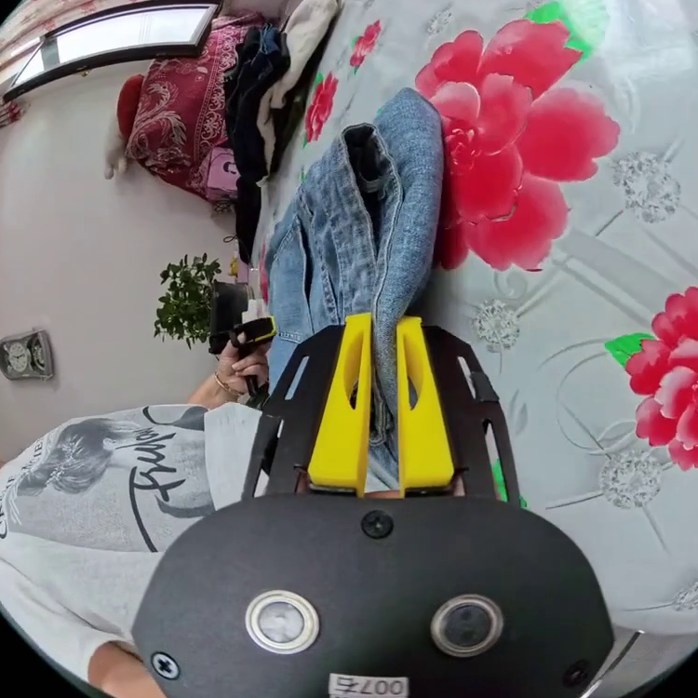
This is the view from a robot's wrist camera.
In camera coordinates, the spot at x=154, y=288 has a depth of 128.7 centimeters.
The front-to-back separation from the spot at x=585, y=260 back to the spot at x=136, y=299 is 113.7 centimeters.
The distance from the camera to the spot at x=367, y=112 is 24.0 centimeters.
The spot at x=526, y=289 is at a depth of 12.8 centimeters.
